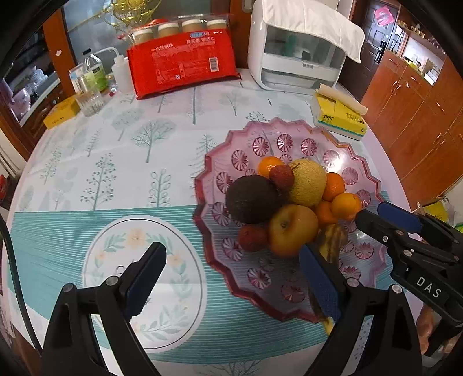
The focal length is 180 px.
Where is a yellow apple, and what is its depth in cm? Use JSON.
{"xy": [293, 226], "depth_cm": 17.6}
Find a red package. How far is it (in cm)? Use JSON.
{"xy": [166, 63], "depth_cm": 33.0}
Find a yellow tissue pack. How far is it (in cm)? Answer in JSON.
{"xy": [332, 115], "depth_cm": 31.7}
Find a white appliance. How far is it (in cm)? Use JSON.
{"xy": [296, 52], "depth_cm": 31.4}
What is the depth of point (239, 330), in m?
0.177
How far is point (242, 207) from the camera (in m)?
0.184
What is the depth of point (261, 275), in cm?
17.3
